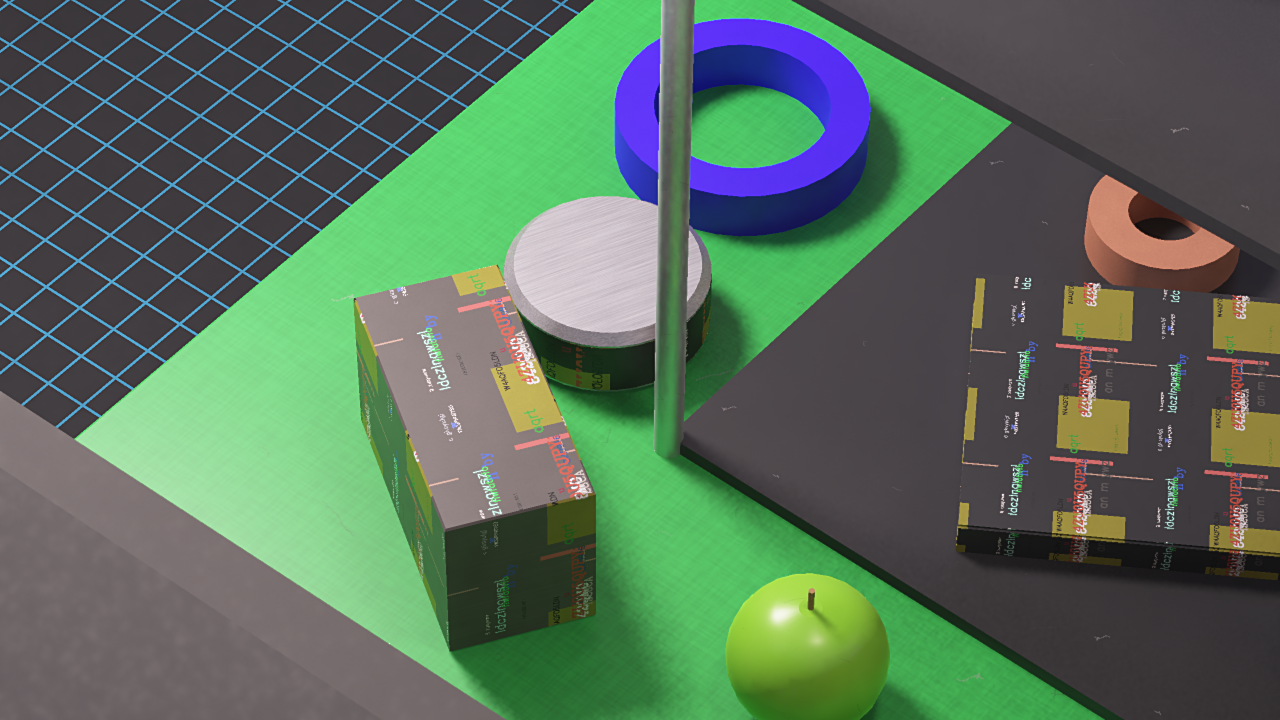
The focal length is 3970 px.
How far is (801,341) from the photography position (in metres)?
1.629

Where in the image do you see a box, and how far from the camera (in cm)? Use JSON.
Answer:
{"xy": [476, 457], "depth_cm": 149.7}

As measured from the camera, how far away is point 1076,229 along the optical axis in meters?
1.673

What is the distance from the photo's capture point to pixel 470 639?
1525mm

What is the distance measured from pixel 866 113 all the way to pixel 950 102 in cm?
5.6

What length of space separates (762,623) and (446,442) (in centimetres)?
13.9

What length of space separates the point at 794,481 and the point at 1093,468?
4.65 inches

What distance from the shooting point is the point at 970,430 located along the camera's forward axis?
157.6 centimetres

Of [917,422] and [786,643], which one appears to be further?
[917,422]

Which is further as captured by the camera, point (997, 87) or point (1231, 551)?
point (1231, 551)

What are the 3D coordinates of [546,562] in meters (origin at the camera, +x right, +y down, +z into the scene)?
(-0.035, 0.077, 1.506)

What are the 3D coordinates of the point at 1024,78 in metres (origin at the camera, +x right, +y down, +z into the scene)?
(0.130, -0.095, 1.341)

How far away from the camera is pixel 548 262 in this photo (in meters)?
1.619

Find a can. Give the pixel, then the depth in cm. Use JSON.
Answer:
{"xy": [600, 291], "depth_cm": 160.8}

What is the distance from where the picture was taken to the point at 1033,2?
53.79 inches

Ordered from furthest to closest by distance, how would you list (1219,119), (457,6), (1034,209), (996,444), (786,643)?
(457,6)
(1034,209)
(996,444)
(786,643)
(1219,119)

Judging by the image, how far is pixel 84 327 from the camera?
273.4 cm

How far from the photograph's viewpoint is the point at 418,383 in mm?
1522

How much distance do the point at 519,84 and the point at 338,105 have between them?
45.57 inches
